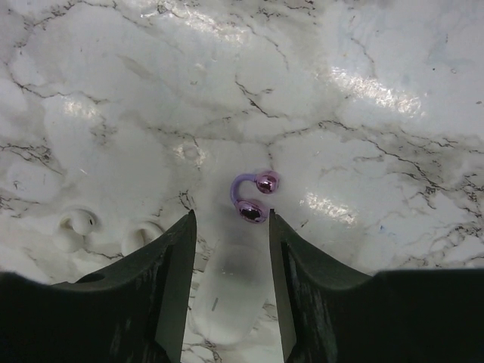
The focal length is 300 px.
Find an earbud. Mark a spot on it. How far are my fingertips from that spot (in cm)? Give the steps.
Where the fingertips would meet: pixel (231, 222), depth: about 14.9 cm
Earbud: pixel (76, 224), depth: about 17.5 cm
Forward = object depth - fingertip depth = 17.5 - 14.9 = 2.6 cm
Right of the fingertips: about -9.3 cm
Down from the fingertips: about 0.5 cm
Total distance = sqrt(forward^2 + right^2 + down^2) = sqrt(2.6^2 + (-9.3)^2 + 0.5^2) = 9.7 cm
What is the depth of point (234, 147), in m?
0.165
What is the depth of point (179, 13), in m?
0.147
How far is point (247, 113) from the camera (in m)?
0.159
